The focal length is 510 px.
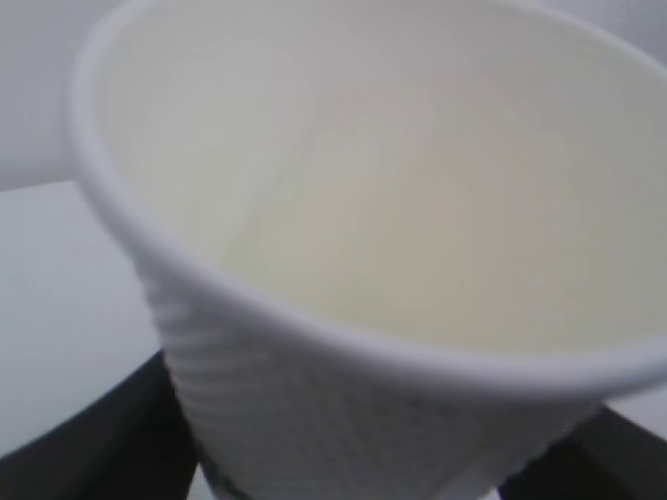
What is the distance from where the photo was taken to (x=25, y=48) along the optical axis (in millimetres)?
285

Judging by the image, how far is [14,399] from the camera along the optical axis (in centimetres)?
19.3

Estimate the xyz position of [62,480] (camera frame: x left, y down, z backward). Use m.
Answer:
(0.033, 0.030, -0.063)

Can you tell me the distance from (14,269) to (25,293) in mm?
19

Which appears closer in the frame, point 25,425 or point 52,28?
point 25,425

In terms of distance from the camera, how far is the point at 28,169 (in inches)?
12.79

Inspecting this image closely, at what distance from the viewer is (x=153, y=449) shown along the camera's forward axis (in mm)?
79

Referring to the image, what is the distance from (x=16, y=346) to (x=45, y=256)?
5.8cm

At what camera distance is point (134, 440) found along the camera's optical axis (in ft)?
0.243

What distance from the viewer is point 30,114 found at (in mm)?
306

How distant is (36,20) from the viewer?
0.280 metres

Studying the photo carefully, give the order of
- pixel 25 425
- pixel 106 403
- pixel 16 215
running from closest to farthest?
1. pixel 106 403
2. pixel 25 425
3. pixel 16 215

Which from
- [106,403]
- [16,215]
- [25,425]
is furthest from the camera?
[16,215]

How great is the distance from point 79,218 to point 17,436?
0.136 m

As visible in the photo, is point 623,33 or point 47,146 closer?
point 47,146

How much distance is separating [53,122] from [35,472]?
0.302m

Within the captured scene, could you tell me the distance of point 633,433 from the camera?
0.243ft

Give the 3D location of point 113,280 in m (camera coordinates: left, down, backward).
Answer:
(0.108, 0.023, -0.253)

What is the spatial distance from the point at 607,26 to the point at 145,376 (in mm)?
697

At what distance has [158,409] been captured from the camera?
81mm

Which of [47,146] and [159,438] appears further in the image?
[47,146]

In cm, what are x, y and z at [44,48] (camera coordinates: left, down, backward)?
(16.2, -10.4, -29.0)

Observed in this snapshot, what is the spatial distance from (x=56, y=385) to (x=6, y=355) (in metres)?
0.027
